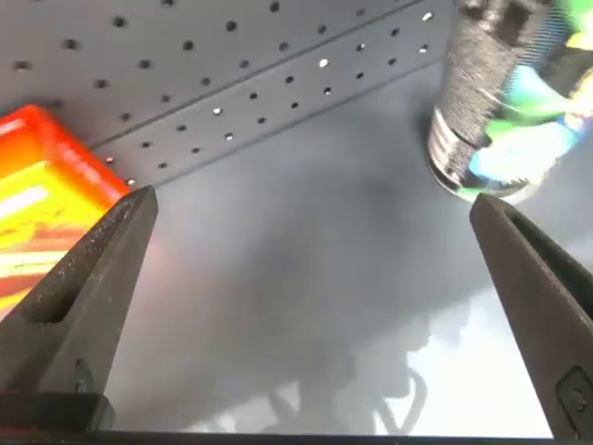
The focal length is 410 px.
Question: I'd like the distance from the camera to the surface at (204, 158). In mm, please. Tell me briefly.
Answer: Depth: 281 millimetres.

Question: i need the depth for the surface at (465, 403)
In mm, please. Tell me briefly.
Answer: Approximately 201 millimetres.

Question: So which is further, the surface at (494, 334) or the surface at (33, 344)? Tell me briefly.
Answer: The surface at (494, 334) is farther.

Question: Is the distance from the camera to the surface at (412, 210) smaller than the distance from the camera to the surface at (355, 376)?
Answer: No

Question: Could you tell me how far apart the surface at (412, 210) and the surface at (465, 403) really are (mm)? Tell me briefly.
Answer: Approximately 109 millimetres.

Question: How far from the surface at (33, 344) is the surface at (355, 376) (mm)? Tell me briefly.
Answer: The distance is about 172 millimetres.

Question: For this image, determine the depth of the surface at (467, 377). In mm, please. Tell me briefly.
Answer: I'd estimate 206 millimetres.

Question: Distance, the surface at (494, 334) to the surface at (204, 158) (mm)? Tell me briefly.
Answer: Roughly 207 millimetres in a straight line.

